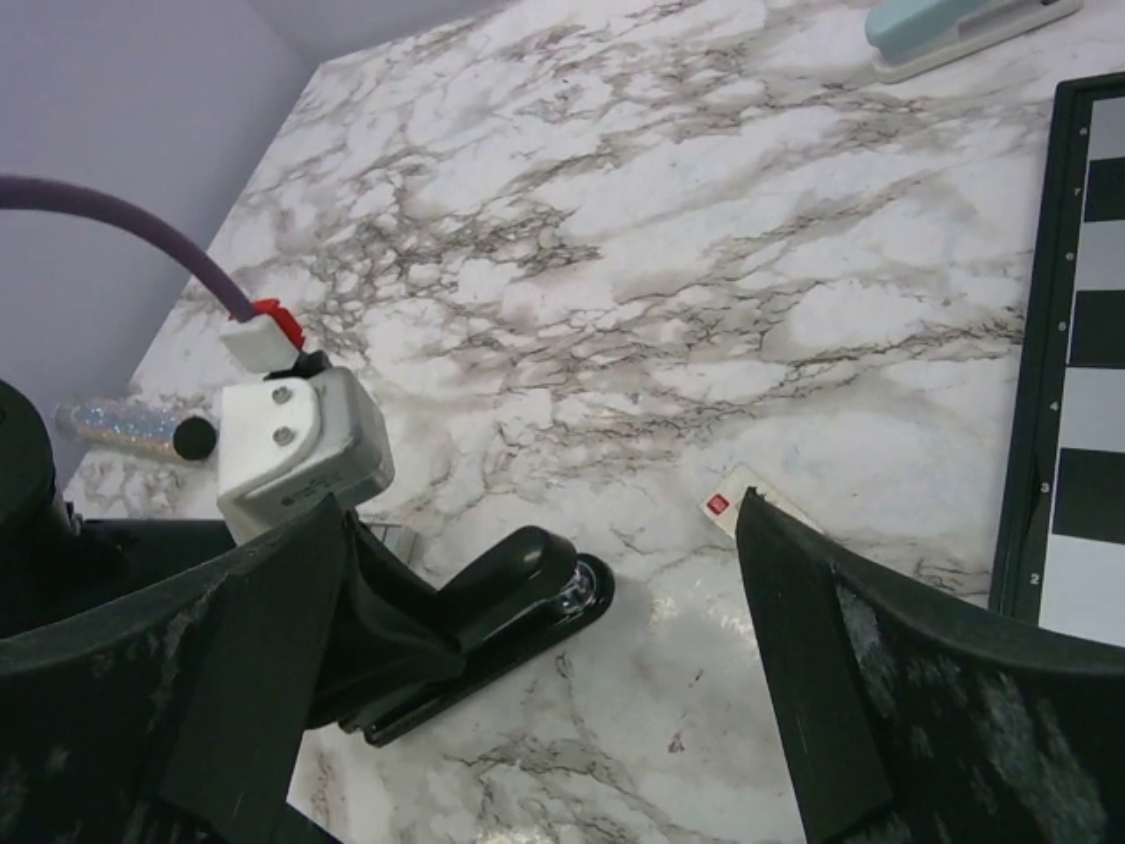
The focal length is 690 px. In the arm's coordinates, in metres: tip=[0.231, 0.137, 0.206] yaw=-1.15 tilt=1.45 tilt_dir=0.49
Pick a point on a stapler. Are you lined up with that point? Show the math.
Stapler: pixel (920, 36)
Where the gripper would land if it went straight down: (772, 682)
Error right in the picture ≈ 0.146 m
Error up in the picture ≈ 0.324 m
Picture right, in the arm's axes = (cos(yaw), sin(yaw)) = (cos(-1.15), sin(-1.15)) = (0.408, -0.913)
Picture up, in the arm's axes = (-sin(yaw), cos(yaw)) = (0.913, 0.408)
Move = error right * picture right + error up * picture up = 0.146 * (0.408, -0.913) + 0.324 * (0.913, 0.408) = (0.355, -0.001) m
New position = tip + move = (0.231, 0.137) + (0.355, -0.001) = (0.586, 0.136) m
Length of the move = sqrt(0.355^2 + (-0.001)^2) = 0.355 m
Lined up (within 0.02 m)? 0.355 >= 0.02, so no
